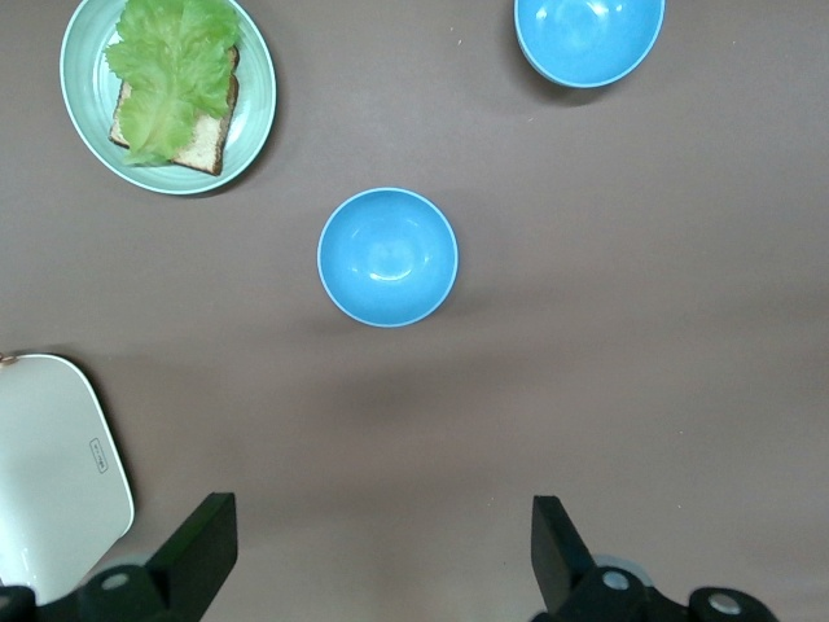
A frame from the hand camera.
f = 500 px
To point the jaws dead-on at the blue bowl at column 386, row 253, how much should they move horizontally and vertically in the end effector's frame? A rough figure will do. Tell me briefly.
Shift 2 cm left and 10 cm up.
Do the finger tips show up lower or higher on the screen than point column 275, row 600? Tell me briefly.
In the photo, the finger tips appear higher than point column 275, row 600.
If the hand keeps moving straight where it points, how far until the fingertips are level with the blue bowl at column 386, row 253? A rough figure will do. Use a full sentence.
Along the gripper's pointing direction, the blue bowl at column 386, row 253 lies ahead of the fingertips by 36 cm.
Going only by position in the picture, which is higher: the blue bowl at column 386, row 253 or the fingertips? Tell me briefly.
In the picture, the blue bowl at column 386, row 253 appears higher than the fingertips.
